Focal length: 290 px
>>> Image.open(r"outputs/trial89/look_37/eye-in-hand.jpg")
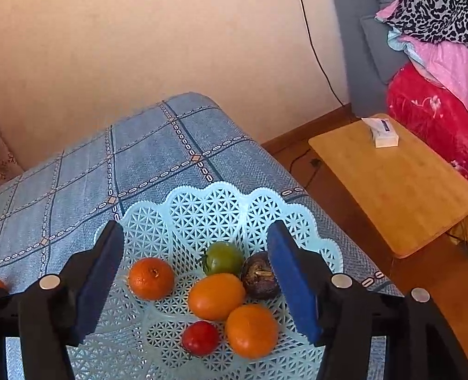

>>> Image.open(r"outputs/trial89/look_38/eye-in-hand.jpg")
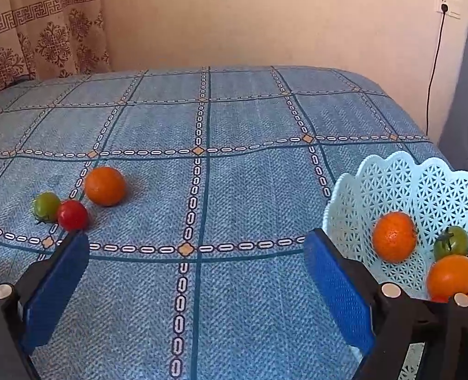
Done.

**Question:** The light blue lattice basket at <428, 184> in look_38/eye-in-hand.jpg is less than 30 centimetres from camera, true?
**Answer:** Yes

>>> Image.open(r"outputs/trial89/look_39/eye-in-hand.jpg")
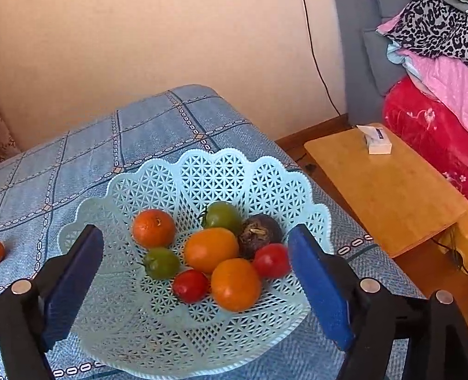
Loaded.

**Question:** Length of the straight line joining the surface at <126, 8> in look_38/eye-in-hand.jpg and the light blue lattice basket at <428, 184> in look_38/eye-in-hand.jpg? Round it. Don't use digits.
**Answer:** One hundred sixteen centimetres

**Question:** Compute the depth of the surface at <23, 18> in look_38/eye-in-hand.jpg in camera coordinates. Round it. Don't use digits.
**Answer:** Fifty centimetres

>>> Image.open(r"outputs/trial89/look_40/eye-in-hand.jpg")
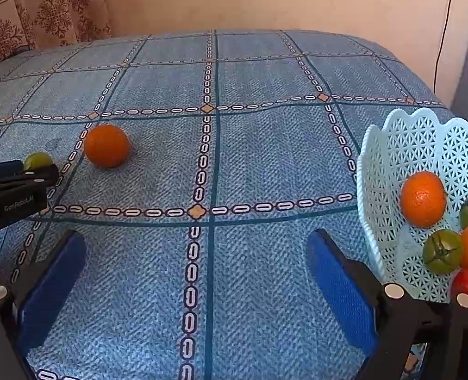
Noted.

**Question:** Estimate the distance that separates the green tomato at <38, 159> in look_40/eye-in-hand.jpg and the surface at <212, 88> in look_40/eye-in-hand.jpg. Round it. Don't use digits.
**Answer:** Twenty centimetres

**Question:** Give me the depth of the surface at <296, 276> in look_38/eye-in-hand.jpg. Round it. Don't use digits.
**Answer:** Twenty centimetres

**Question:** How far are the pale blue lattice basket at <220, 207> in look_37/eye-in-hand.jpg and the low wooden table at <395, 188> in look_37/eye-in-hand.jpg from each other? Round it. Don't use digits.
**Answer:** Seventy-four centimetres

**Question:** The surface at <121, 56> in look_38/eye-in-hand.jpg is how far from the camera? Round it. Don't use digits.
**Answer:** One hundred five centimetres

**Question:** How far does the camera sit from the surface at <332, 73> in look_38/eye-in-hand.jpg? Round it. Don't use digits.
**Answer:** Forty-nine centimetres

